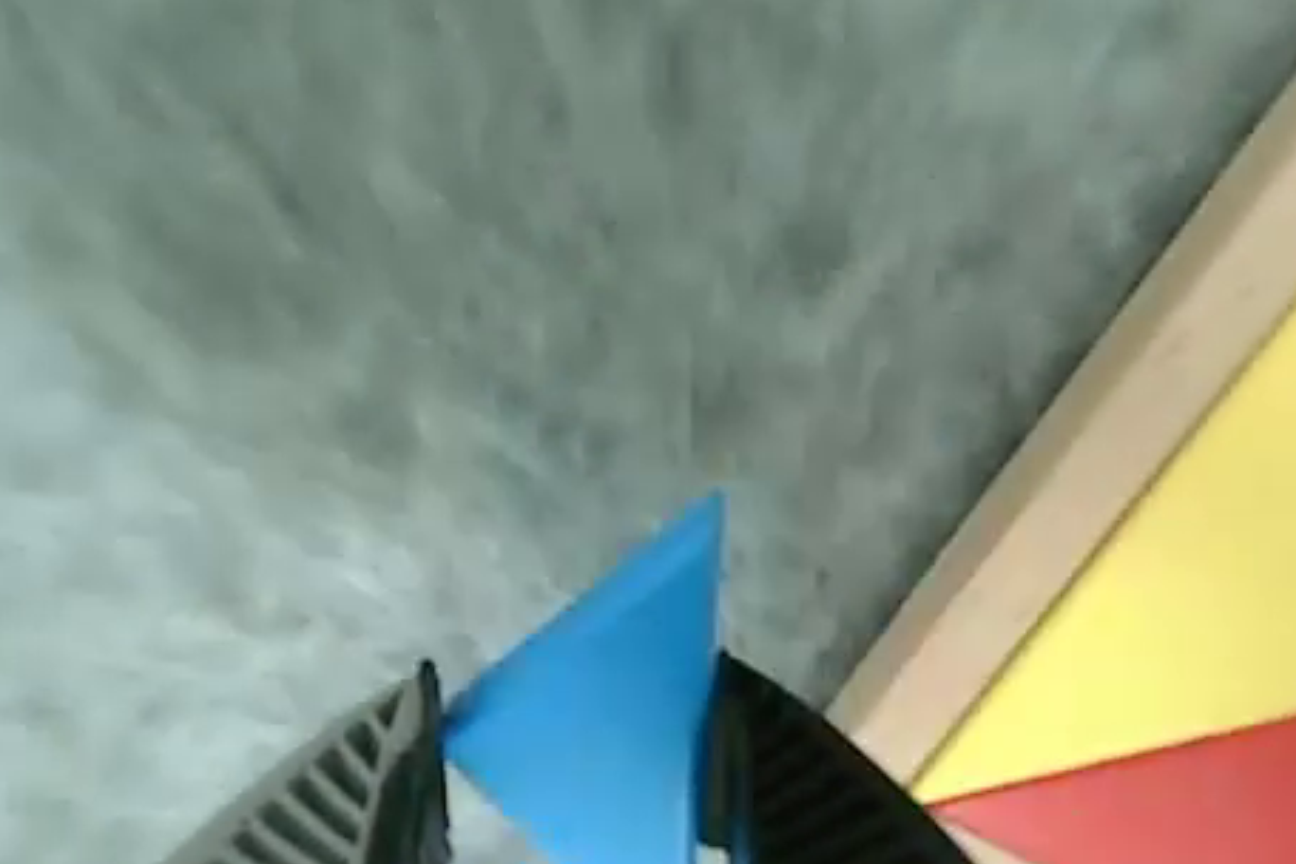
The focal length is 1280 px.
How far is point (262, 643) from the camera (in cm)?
15.8
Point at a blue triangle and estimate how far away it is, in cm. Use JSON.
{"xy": [612, 729], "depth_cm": 12.5}
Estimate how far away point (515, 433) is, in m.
0.14
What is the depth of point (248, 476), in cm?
14.8
